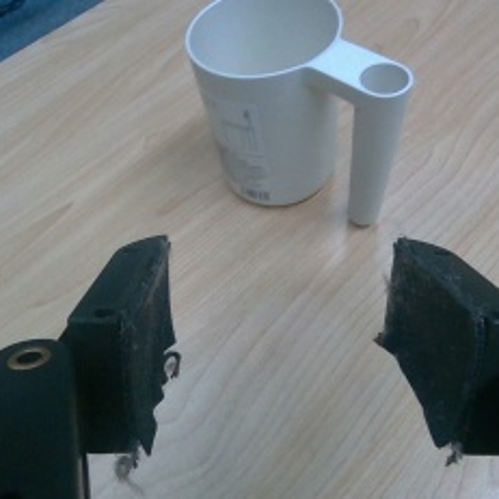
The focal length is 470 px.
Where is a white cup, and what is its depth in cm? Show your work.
Position in the image: (273, 115)
Endpoints: (197, 82), (400, 124)
Span in the image = √((400 − 197)² + (124 − 82)²) = 207 px
Physical span ≈ 9.6 cm
Distance = focal length × physical span ÷ span in the image = 470 × 9.6 ÷ 207 = 21.8 cm
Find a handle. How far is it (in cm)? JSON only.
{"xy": [353, 72], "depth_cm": 19.5}
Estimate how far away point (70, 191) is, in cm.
31.7
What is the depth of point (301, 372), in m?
0.230
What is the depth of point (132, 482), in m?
0.214
